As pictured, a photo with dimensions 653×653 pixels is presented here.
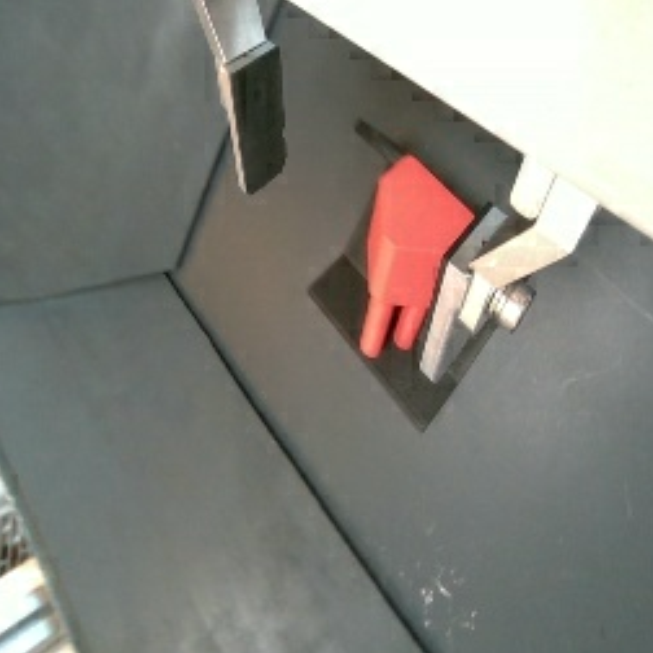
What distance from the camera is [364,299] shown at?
1.049ft

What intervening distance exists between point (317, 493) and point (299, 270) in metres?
0.157

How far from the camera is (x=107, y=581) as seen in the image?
1.117ft

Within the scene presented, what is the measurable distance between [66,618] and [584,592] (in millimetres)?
403

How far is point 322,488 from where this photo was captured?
375mm

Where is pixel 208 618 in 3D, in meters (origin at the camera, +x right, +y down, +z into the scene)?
(-0.098, 0.183, 0.333)

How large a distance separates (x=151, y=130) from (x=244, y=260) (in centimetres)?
12.6

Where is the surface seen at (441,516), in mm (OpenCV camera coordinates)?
(91, 113, 320)

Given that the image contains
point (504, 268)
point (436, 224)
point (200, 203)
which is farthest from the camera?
point (200, 203)

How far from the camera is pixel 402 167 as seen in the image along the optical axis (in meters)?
0.236

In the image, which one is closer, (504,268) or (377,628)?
(504,268)

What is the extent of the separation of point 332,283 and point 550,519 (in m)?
0.201

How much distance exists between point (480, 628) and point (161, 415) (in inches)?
12.31

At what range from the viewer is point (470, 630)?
1.036 feet

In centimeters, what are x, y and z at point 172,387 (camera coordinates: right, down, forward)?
(-15.5, 4.6, 40.4)

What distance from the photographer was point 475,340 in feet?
0.952

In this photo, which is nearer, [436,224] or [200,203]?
[436,224]

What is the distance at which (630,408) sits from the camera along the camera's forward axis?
0.830 feet

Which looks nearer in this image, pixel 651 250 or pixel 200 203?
pixel 651 250

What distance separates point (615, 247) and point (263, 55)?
0.232 metres

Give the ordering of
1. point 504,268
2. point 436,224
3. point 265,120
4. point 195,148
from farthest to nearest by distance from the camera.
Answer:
point 195,148 → point 436,224 → point 265,120 → point 504,268

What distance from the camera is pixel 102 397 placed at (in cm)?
39.7

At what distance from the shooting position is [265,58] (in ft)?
0.453
